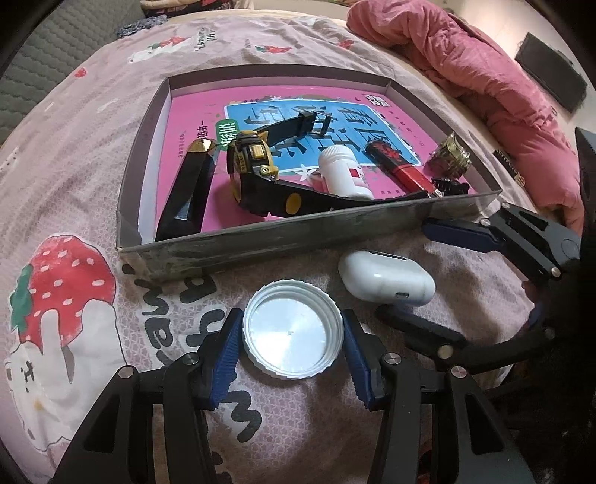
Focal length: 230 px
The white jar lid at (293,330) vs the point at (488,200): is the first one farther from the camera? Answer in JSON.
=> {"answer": false}
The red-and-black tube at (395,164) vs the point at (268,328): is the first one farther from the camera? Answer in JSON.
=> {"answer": true}
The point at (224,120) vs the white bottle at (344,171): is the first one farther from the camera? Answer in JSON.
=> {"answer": true}
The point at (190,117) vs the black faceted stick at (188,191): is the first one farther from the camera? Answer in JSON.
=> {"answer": true}
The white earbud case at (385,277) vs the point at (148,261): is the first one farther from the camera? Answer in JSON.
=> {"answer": true}
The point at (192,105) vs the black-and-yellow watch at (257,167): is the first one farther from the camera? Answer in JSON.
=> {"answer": true}
